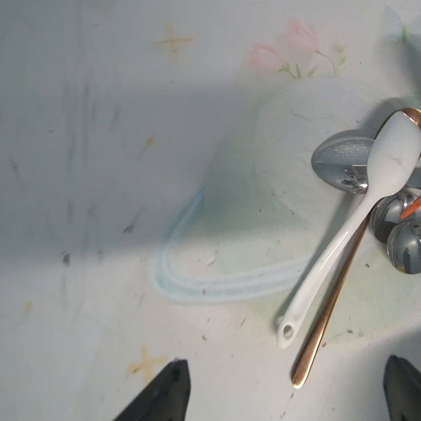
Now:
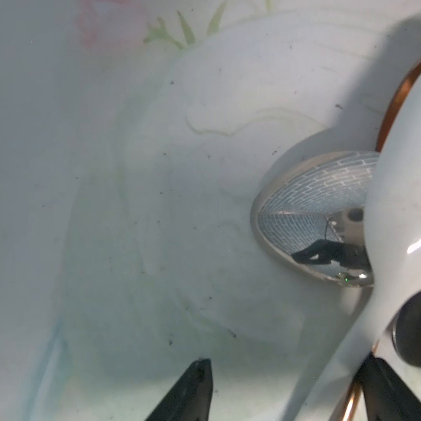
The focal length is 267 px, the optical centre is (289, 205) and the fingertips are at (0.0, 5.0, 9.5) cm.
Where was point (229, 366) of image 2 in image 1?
[287, 229]
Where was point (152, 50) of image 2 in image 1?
[281, 75]
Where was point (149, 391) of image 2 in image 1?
[243, 233]
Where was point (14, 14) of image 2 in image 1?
[221, 41]
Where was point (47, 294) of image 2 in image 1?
[200, 170]
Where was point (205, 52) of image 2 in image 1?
[304, 83]
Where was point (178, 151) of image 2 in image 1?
[284, 120]
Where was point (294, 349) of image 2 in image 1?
[321, 226]
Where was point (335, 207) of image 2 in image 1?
[348, 163]
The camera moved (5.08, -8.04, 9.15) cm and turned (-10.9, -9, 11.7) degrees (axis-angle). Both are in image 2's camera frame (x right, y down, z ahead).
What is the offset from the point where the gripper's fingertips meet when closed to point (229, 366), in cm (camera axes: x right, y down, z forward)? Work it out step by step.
Match in image 1: (287, 229)
Lens distortion: small
With the camera's turn undone = (287, 229) rotated by (10.9, 9, -11.7) degrees = (329, 174)
Disparity in y = 174 - 366 = -192 px
Pixels from centre = 174 - 205 = -31 px
Depth = (focal length * move down - pixels from centre * move ahead) / disparity = (267 * (-8.04) - (-31) * 9.15) / (-192) = (-2146.68 - (-283.65)) / (-192) = -1863.03 / (-192) = 9.7 cm
Right of the camera: about -2.2 cm
Down from the camera: about 5.5 cm
Offset = (right, down, depth) - fingertips = (-2.2, 5.5, 9.7) - (0.0, 5.0, 9.5) = (-2.2, 0.5, 0.2) cm
Between the fingers? maybe
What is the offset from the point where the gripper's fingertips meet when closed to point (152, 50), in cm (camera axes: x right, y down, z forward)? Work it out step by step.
Match in image 1: (281, 75)
Lens distortion: small
With the camera's turn undone = (281, 75) rotated by (10.9, 9, -11.7) degrees = (289, 6)
Disparity in x = 289 - 152 = 137 px
Pixels from centre = 289 - 289 = 0 px
Depth = (focal length * move right - pixels from centre * move ahead) / disparity = (267 * 5.08 - 0 * 9.15) / 137 = (1356.36 - 0) / 137 = 1356.36 / 137 = 9.9 cm
Right of the camera: about -5.1 cm
Down from the camera: about -5.4 cm
Offset = (right, down, depth) - fingertips = (-5.1, -5.4, 9.9) - (0.0, 5.0, 9.5) = (-5.1, -10.4, 0.4) cm
Between the fingers? no
